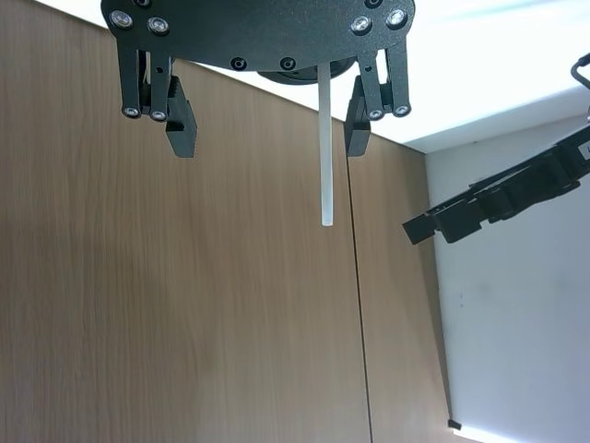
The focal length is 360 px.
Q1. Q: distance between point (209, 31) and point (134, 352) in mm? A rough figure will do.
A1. 315 mm.

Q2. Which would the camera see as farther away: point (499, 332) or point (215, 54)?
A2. Point (499, 332).

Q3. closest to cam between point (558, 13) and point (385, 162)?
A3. Point (558, 13).

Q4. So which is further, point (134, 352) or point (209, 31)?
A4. Point (134, 352).

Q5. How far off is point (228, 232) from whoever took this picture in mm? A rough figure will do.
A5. 439 mm.

